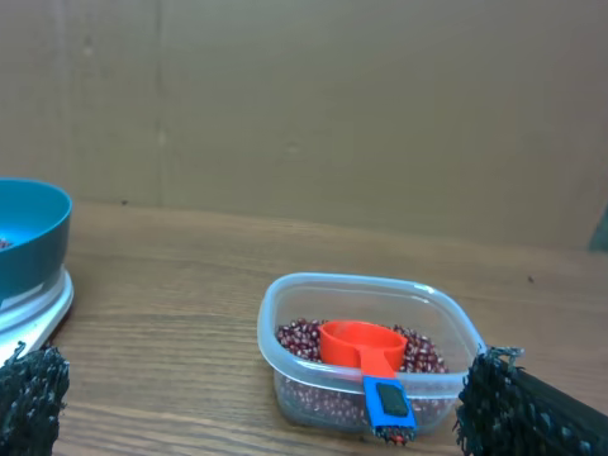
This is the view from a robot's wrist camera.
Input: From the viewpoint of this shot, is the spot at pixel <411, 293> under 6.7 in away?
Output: No.
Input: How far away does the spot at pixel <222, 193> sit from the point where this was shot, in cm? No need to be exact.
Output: 61 cm.
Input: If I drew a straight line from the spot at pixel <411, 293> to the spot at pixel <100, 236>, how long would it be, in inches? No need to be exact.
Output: 15 in.
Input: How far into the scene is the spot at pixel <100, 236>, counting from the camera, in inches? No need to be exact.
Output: 20 in.
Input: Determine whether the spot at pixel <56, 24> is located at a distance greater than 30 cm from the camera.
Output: Yes.
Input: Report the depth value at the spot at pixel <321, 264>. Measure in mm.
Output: 522 mm.
